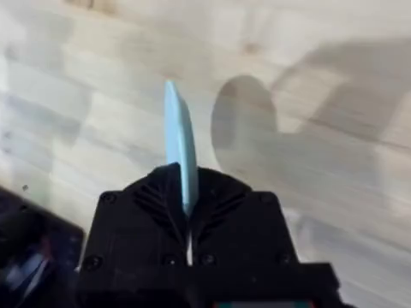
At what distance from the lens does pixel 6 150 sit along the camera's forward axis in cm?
45.8

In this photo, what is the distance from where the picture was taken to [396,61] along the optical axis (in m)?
0.284

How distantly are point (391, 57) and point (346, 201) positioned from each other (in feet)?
0.464

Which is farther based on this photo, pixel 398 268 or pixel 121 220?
pixel 398 268

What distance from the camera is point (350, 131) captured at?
30.9 cm

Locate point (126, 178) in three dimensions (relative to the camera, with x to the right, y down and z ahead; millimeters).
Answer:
(-103, 32, 402)

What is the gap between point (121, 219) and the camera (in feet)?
0.450

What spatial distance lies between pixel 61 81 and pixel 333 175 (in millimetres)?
346

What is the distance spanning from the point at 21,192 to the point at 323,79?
448mm

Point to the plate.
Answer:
(180, 140)

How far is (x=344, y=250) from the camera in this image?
1.113 feet

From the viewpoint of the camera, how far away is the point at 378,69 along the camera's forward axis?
0.289 meters

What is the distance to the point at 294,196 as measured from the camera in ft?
1.120

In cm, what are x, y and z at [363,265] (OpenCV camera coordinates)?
(16.3, 11.6, 33.7)

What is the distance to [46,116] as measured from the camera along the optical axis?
41.9cm

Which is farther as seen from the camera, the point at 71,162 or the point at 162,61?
the point at 71,162

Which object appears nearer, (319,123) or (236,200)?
(236,200)

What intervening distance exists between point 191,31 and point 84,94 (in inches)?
6.38
